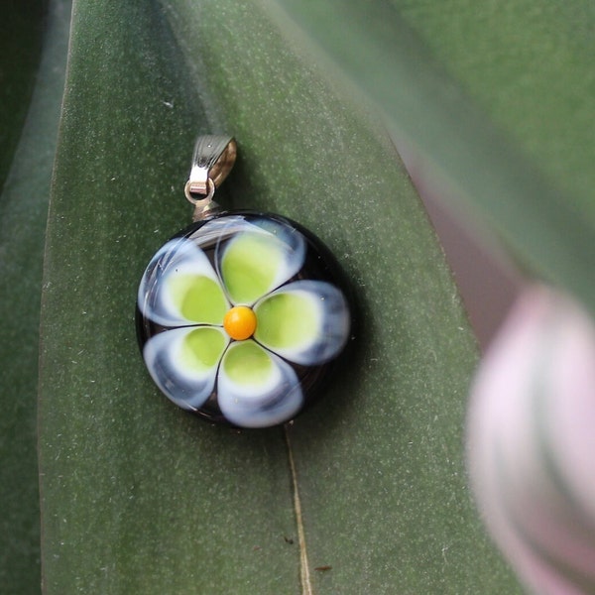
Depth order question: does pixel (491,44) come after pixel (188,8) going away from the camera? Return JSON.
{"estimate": false}
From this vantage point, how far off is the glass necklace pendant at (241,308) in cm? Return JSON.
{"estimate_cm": 11.9}
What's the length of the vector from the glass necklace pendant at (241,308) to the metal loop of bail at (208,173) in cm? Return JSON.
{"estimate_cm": 1.4}
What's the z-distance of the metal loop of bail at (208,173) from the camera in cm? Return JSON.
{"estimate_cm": 11.9}
